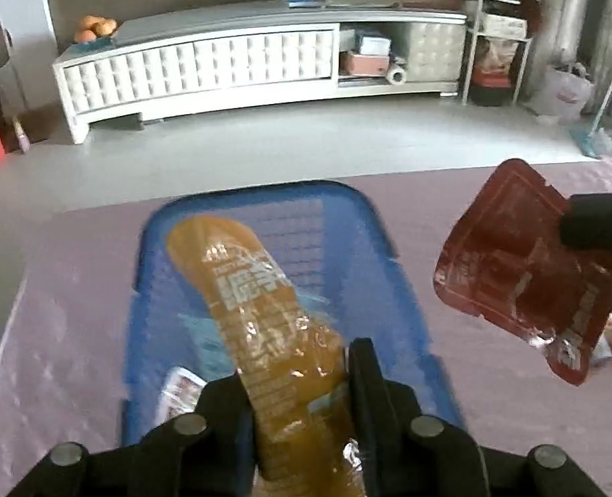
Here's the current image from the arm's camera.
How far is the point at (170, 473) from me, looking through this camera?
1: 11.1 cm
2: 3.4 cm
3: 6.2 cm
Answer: 3
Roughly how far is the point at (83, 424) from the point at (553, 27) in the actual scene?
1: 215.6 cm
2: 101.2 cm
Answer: 1
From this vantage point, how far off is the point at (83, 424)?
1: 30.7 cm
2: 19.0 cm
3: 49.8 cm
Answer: 1
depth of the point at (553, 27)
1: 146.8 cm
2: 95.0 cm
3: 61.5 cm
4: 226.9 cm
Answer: 1
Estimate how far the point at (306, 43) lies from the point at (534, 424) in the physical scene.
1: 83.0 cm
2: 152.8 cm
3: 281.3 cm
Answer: 2
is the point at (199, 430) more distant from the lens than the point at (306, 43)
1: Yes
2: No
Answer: 2
